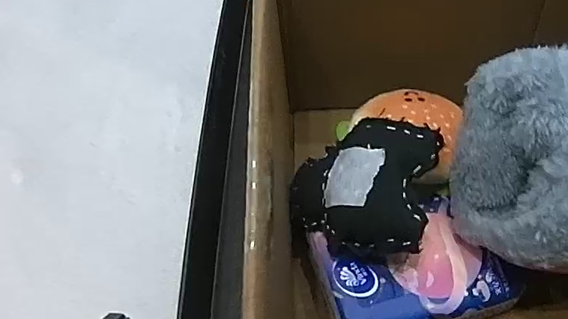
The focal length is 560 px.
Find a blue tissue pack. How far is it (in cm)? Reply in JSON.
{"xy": [379, 303], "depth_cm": 18.9}
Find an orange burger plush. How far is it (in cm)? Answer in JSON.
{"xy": [417, 107], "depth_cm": 22.6}
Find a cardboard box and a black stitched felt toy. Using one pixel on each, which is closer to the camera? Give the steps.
Cardboard box: pixel (350, 22), depth ≈ 22.8 cm
Black stitched felt toy: pixel (354, 195), depth ≈ 19.3 cm
Comparison: 19.3 < 22.8
Closer to the camera: black stitched felt toy
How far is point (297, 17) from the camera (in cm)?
22.6
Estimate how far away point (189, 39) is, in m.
0.331
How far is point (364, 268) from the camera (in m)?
0.197
